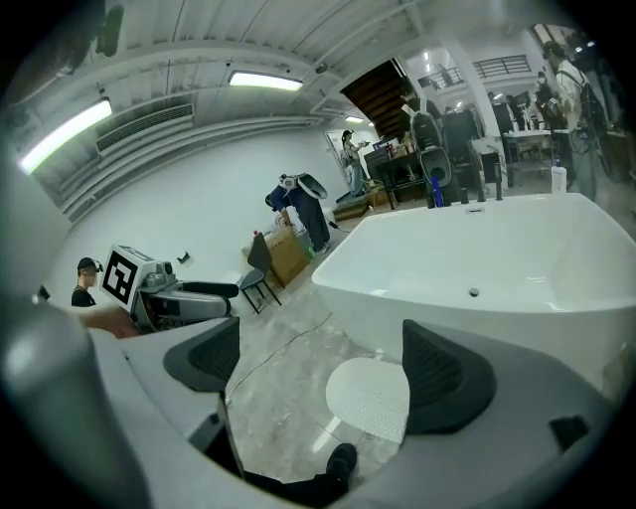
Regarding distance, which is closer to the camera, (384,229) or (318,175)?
(384,229)

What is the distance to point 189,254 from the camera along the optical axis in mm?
1733

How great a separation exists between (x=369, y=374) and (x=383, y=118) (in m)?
4.845

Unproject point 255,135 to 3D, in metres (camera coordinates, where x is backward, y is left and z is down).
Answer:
(-2.426, 1.269, -2.263)

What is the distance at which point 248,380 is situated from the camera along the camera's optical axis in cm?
89.1

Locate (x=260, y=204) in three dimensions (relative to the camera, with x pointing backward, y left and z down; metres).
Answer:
(-2.518, 1.053, -0.814)

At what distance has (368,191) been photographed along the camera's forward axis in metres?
3.236

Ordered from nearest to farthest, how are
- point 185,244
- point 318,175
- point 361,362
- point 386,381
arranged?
point 386,381 < point 361,362 < point 185,244 < point 318,175

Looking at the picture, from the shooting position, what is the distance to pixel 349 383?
2.211ft

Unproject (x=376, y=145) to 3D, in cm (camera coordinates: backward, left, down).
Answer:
(-279.7, -122.5, -228.3)

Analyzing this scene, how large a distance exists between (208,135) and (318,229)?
2184 mm

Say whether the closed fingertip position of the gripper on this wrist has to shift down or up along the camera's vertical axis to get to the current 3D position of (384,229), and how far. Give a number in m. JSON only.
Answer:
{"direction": "up", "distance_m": 0.185}

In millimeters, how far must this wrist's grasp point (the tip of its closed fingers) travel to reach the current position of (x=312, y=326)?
1227

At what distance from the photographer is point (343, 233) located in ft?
8.706

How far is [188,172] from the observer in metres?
1.687

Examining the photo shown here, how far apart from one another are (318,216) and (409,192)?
5.968 ft

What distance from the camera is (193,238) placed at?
1780 mm

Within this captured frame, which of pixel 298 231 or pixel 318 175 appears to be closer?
pixel 298 231

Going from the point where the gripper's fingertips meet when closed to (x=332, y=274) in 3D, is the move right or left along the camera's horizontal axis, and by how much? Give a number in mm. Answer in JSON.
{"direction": "right", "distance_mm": 71}

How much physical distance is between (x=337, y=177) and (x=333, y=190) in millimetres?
503

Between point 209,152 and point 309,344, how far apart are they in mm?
3009

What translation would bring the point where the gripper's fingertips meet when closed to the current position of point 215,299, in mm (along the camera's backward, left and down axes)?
(-46, 117, 6)

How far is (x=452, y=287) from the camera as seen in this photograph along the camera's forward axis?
0.631m

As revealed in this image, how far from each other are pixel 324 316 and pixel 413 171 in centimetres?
266.3

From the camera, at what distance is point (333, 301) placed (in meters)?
0.700

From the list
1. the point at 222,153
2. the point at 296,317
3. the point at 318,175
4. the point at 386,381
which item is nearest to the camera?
the point at 386,381

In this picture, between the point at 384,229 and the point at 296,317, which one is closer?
the point at 384,229
